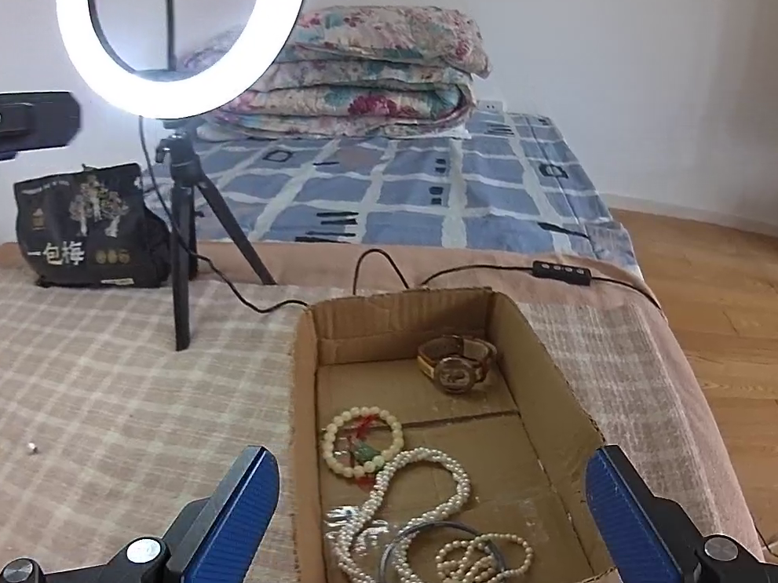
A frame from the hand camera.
1. Tell me the move, in the camera's own directions (left/right, up/down, forward/back), that brings the black bag at (86,227) to where the brown-strap watch at (457,362) is. Report lengths in m.
0.432m right; 0.144m down; 0.097m back.
2. If the camera stays put, does the cardboard box at (522,437) need to go right or left to end up horizontally centred?
Left.
3. Check this for me: is the brown-strap watch narrower than 0.036m? (yes/no)
No.
